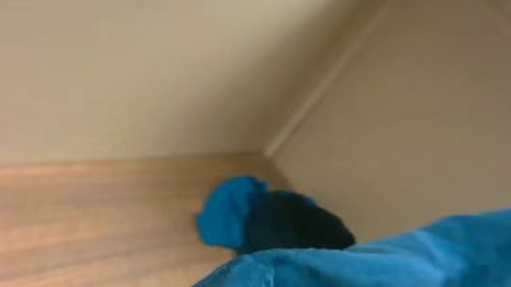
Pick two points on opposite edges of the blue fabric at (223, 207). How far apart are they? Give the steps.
Physical span ≈ 9.5 cm
Endpoints: (207, 200), (246, 217)
Span in the image = √((246 - 207)² + (217 - 200)²) = 43 px
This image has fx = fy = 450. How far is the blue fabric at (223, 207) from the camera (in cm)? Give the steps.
Depth = focal length · physical span / span in the image = 450 · 9.5 / 43 = 99.4 cm
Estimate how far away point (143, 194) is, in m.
0.917
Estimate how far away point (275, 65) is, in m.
1.014
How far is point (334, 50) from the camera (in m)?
1.100
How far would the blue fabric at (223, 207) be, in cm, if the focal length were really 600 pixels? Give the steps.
Depth = focal length · physical span / span in the image = 600 · 9.5 / 43 = 132.6 cm
